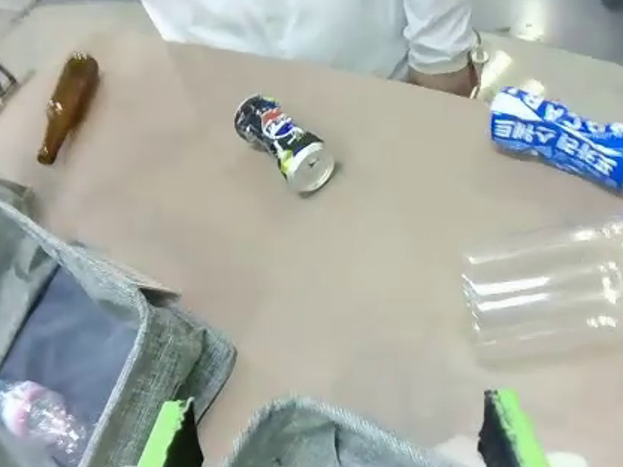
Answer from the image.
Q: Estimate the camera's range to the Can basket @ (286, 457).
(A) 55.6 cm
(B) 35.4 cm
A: B
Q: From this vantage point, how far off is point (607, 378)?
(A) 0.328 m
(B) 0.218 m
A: A
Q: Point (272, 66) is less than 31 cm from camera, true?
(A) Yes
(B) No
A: B
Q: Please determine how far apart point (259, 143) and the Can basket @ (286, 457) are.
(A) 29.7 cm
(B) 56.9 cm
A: A
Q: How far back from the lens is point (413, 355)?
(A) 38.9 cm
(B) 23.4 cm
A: A
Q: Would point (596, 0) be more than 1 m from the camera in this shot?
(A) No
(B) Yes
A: B
